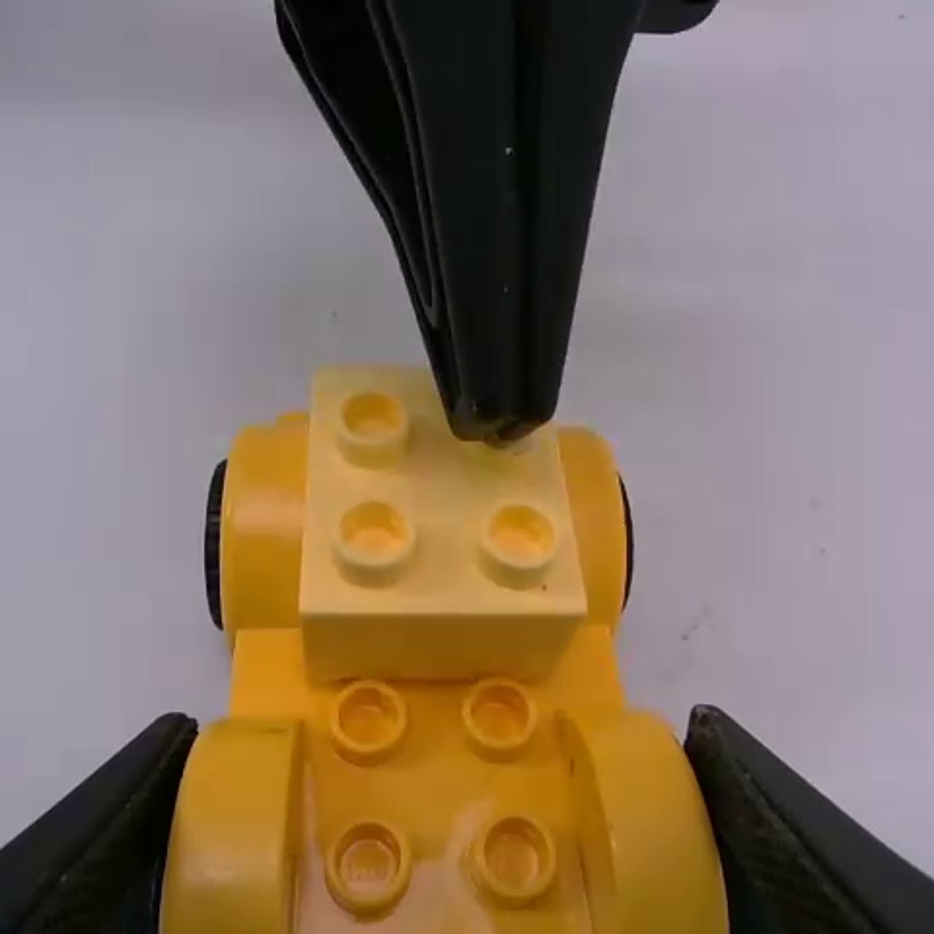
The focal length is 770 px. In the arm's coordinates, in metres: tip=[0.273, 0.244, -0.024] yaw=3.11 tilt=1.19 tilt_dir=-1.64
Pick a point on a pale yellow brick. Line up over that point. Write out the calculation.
Pale yellow brick: pixel (442, 641)
Where the gripper would land: (439, 755)
Gap right in the image: about 0.000 m
Gap up in the image: about 0.008 m
Image right, in the arm's axes = (cos(yaw), sin(yaw)) = (cos(3.11), sin(3.11)) = (-1.000, 0.032)
Image up, in the arm's axes = (-sin(yaw), cos(yaw)) = (-0.032, -1.000)
Move = gap right * image right + gap up * image up = 0.000 * (-1.000, 0.032) + 0.008 * (-0.032, -1.000) = (0.000, -0.008) m
New position = tip + move = (0.273, 0.244) + (0.000, -0.008) = (0.273, 0.236) m
Distance to move = sqrt(0.000^2 + (-0.008)^2) = 0.008 m
Lined up before moving (within 0.02 m)? 0.008 < 0.02, so yes
